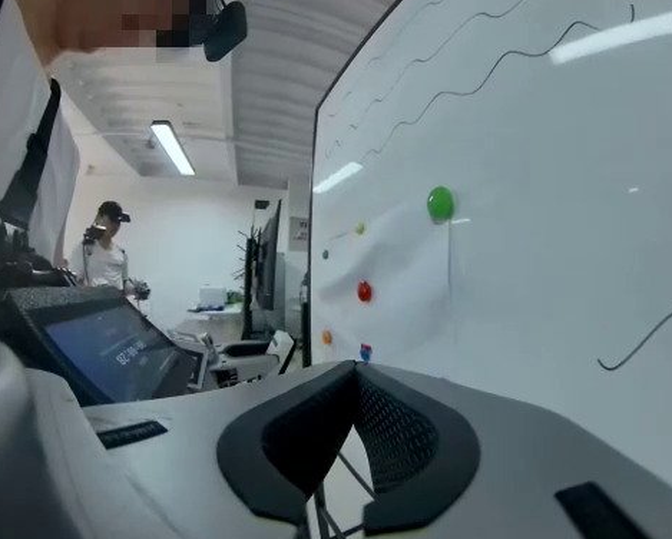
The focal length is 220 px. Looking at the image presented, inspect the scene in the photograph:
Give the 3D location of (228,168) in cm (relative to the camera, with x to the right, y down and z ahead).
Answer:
(-169.0, -151.9, 300.2)

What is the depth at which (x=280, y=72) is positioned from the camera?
56.97 inches

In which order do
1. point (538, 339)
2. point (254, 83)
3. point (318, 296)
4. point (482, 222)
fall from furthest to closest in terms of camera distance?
point (254, 83), point (318, 296), point (482, 222), point (538, 339)

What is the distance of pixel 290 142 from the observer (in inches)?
101.94

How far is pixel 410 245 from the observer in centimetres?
22.9

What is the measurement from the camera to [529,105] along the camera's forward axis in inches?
3.98

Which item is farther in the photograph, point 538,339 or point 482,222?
point 482,222

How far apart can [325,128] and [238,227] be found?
3.396 meters

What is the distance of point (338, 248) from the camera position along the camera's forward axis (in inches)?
15.26

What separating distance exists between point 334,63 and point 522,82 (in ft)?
6.622

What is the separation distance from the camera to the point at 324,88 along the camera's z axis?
1.662m

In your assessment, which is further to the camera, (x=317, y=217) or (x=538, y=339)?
(x=317, y=217)

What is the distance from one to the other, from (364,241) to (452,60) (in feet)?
0.846

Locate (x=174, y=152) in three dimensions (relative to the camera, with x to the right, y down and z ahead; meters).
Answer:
(-1.854, -1.253, 1.962)

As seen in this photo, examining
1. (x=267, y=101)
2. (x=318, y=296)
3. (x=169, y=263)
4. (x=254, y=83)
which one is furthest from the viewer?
(x=169, y=263)

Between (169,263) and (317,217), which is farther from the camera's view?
(169,263)

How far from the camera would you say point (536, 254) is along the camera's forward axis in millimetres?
114

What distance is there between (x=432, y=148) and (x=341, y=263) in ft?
0.766

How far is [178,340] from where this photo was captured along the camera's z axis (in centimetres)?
27.5

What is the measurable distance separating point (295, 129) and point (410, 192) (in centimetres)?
269.0

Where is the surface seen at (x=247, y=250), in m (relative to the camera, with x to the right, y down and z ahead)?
(-0.792, -0.163, 1.881)

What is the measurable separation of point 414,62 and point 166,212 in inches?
157.79

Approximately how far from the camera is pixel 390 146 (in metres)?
0.258
